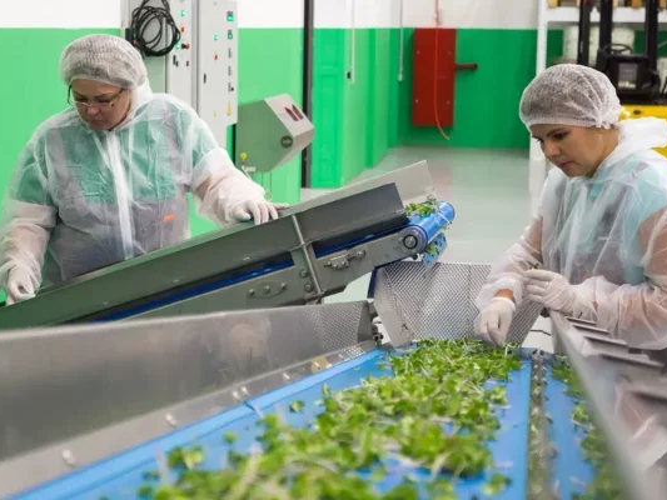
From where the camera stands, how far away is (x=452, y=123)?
43.2 feet

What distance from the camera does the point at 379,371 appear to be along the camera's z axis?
8.10ft

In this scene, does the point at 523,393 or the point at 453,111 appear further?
the point at 453,111

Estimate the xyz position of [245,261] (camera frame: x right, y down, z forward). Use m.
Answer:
(-0.24, 0.03, 3.04)

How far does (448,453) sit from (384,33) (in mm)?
10594

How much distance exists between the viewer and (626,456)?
123 cm

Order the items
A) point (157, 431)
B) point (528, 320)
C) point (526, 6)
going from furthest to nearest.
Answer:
point (526, 6) > point (528, 320) > point (157, 431)

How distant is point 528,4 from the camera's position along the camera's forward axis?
503 inches

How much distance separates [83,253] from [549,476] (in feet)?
6.74

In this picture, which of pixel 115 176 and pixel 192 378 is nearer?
pixel 192 378

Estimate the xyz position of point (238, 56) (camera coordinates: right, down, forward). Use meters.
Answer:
(-0.57, -1.15, 6.47)

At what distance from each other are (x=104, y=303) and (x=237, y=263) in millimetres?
398

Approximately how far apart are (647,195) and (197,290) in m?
1.32

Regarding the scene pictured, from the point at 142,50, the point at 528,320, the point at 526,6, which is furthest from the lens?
the point at 526,6

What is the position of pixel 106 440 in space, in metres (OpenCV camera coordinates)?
(-0.40, 0.33, 1.90)

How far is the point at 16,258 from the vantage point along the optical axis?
315 centimetres

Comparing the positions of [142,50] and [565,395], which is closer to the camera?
[565,395]

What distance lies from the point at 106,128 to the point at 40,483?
1.71m

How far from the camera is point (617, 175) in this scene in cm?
250

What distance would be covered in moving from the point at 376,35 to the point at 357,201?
334 inches

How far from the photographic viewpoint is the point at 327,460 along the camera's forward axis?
1.63 meters

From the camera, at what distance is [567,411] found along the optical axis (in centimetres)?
186

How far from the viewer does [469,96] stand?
1309 cm
